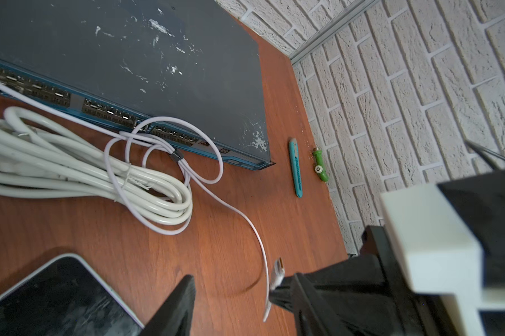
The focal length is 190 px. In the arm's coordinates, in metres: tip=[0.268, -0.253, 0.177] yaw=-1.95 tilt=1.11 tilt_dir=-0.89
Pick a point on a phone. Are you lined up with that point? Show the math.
Phone: at (63, 301)
Spot straight below the gripper: (140, 270)
Gap right in the picture: about -0.056 m
Gap up in the picture: about -0.020 m
Picture right, in the arm's axes = (cos(yaw), sin(yaw)) = (cos(-1.95), sin(-1.95)) = (-0.370, -0.929)
Picture up, in the arm's axes = (-sin(yaw), cos(yaw)) = (0.929, -0.370)
Move = gap right * picture right + gap up * picture up = -0.056 * (-0.370, -0.929) + (-0.020) * (0.929, -0.370) = (0.002, 0.059) m
New position = tip + move = (0.268, -0.253) + (0.002, 0.059) = (0.270, -0.194) m
Distance to move = sqrt(0.002^2 + 0.059^2) = 0.059 m
Lined up (within 0.02 m)? 0.059 >= 0.02, so no
